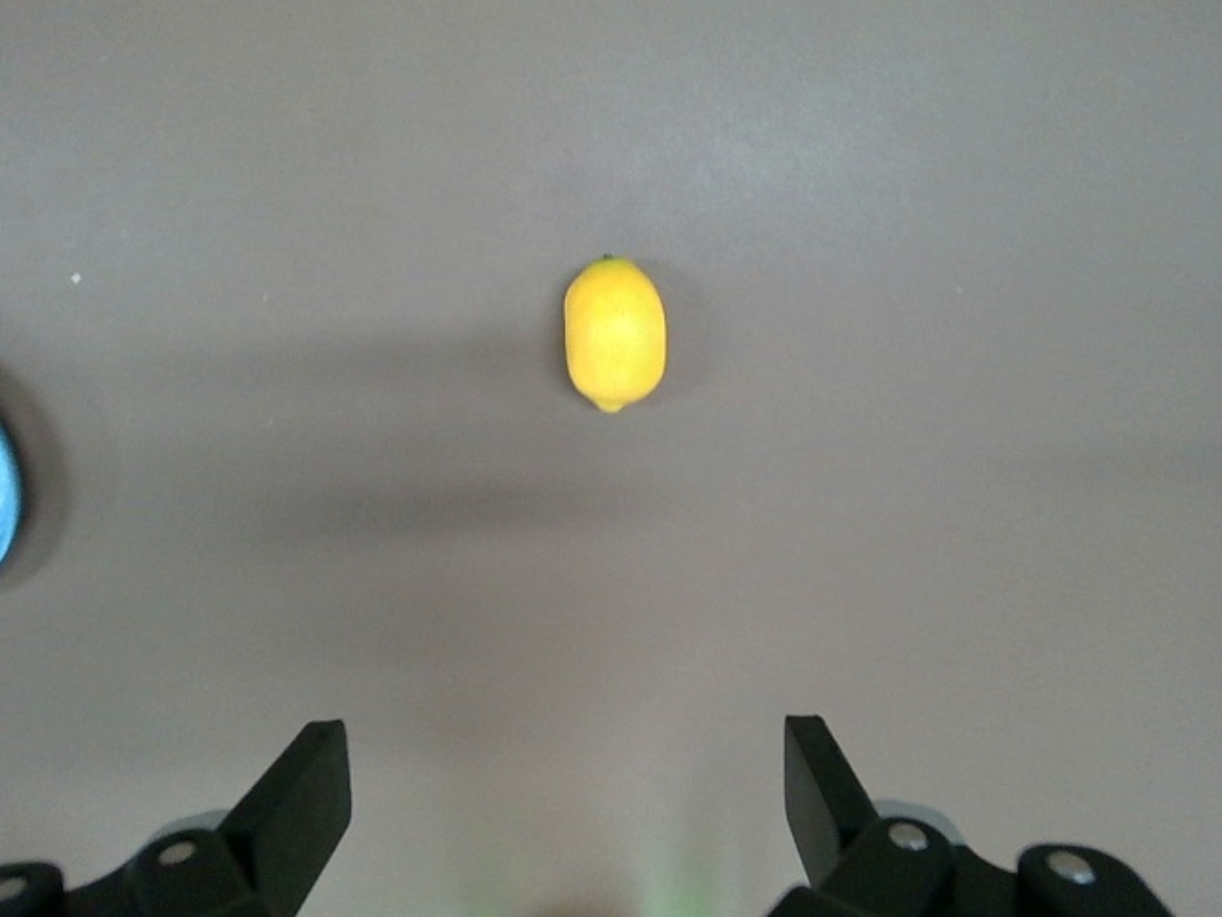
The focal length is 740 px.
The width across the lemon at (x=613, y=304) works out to 58 mm.
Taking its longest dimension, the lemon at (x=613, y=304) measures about 89 mm.
